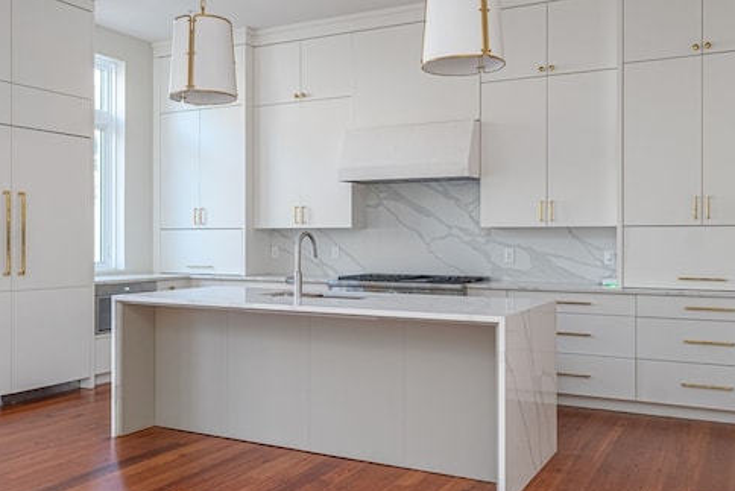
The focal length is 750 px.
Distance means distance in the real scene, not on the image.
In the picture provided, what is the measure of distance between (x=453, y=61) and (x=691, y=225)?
87.0 inches

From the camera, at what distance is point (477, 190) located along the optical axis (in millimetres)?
5560

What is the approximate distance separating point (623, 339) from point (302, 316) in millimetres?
2096

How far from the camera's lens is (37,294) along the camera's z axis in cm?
478

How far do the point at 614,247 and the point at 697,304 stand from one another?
841mm

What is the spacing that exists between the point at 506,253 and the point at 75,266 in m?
3.06

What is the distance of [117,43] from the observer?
239 inches

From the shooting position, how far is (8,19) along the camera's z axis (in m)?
4.56

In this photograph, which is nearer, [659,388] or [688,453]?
[688,453]

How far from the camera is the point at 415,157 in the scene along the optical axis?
17.1ft

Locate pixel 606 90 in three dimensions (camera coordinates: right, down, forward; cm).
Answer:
(154, -100, 489)

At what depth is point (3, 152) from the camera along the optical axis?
455cm

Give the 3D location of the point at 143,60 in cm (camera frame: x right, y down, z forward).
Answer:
(-193, -160, 635)

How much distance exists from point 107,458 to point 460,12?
8.49ft

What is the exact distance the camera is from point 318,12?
566 centimetres

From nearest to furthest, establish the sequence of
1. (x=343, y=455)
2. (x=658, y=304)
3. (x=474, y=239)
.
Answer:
(x=343, y=455), (x=658, y=304), (x=474, y=239)

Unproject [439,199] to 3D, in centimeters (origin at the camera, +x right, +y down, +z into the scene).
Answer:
(55, -35, 571)

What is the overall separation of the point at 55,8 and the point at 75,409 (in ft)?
8.61

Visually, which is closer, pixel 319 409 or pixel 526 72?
pixel 319 409

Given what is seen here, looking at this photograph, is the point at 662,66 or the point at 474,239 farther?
the point at 474,239

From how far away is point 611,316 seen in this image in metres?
4.65

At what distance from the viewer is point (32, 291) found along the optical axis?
475 centimetres

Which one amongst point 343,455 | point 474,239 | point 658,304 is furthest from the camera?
point 474,239
